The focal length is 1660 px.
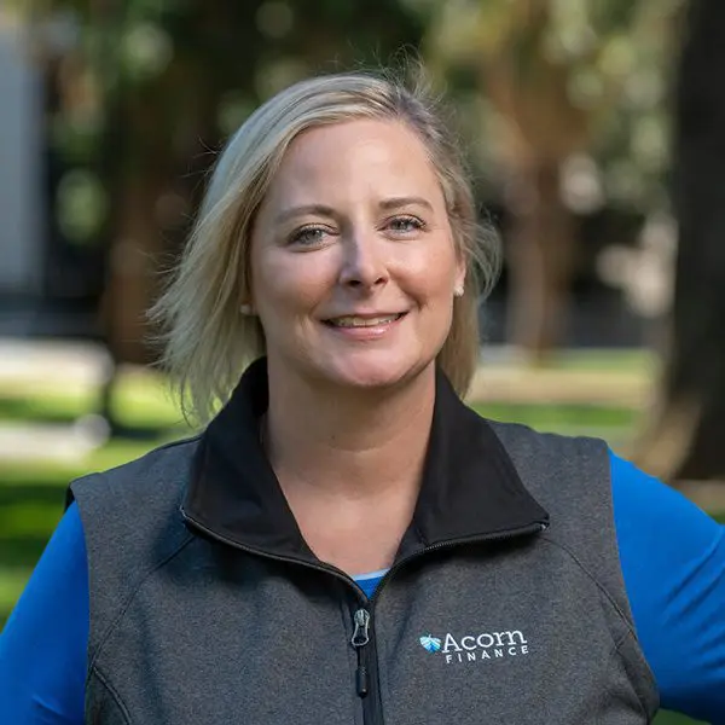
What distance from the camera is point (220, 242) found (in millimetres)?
2639

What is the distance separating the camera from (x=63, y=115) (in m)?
35.0

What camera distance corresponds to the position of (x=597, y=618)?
7.71 ft

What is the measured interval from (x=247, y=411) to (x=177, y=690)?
0.50 meters

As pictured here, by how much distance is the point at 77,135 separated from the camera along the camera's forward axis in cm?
3008

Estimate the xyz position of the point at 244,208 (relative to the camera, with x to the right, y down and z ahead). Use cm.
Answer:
(-18, -24, 256)

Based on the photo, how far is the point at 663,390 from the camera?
1070 cm

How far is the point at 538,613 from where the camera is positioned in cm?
236

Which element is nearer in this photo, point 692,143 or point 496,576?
point 496,576

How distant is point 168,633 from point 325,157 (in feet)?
2.41

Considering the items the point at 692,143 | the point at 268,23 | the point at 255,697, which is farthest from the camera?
the point at 268,23

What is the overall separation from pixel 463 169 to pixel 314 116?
40 cm

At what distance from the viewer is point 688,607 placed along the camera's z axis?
2.42 m

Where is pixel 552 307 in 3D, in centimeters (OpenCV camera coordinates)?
(331, -96, 2894)

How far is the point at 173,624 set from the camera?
2375 millimetres

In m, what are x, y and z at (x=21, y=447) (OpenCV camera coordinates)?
(-2.96, 0.74, 14.46)

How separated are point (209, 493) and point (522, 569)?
477 mm

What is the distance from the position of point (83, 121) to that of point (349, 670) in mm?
28446

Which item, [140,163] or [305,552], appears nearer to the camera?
[305,552]

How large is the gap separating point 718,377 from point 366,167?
8.25m

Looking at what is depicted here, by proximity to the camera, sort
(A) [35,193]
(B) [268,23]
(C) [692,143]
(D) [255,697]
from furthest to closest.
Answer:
(A) [35,193], (B) [268,23], (C) [692,143], (D) [255,697]

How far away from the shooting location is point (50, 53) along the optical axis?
91.4 feet

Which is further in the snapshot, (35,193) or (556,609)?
(35,193)
